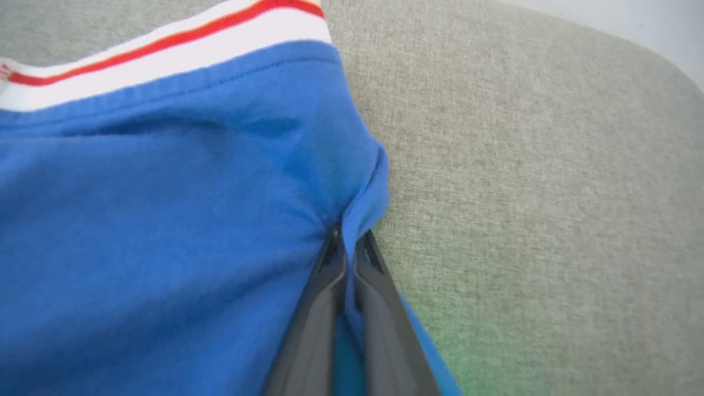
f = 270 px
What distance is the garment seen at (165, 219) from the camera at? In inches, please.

3.6 in

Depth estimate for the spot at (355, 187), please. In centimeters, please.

10.0 cm

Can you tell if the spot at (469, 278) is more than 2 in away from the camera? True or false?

True

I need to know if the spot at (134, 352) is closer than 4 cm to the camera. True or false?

False

